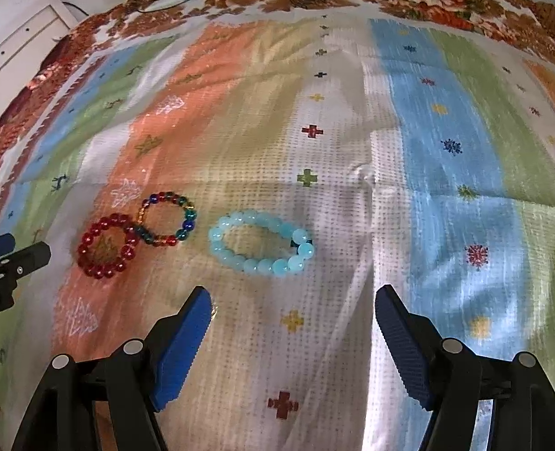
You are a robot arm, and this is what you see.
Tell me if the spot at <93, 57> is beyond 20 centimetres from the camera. yes
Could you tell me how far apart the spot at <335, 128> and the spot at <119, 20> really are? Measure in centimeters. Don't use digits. eighty-eight centimetres
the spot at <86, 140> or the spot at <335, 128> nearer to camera the spot at <335, 128>
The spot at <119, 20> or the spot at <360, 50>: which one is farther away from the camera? the spot at <119, 20>
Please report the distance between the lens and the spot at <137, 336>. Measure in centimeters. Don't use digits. nineteen centimetres
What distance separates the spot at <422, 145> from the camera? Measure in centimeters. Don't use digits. twenty-three centimetres
